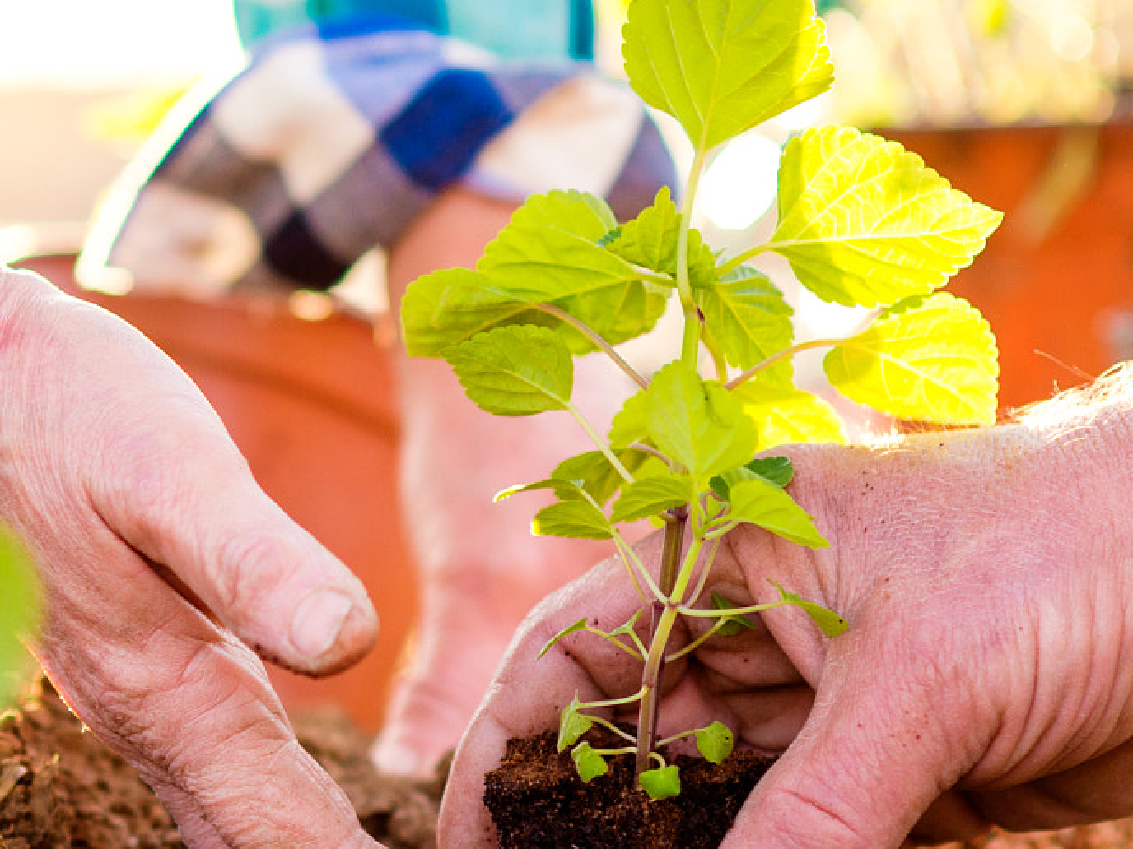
- Out of the small plant at [720, 326] and the plaid sleeve cuff at [358, 158], which one is the farther away?
- The plaid sleeve cuff.
- What's the camera depth reading for pixel [290, 203] in cm?
- About 72.9cm.
- Can you measure the plaid sleeve cuff at [358, 158] to pixel [290, 203] in cm?
- About 3.1cm.
